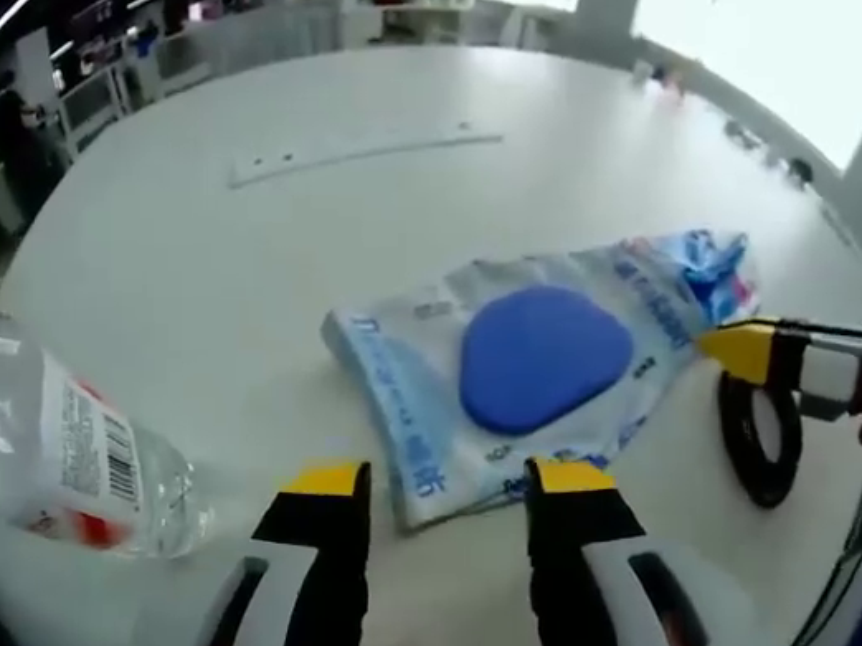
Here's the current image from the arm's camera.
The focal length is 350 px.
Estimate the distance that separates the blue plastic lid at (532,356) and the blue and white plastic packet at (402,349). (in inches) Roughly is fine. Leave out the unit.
3
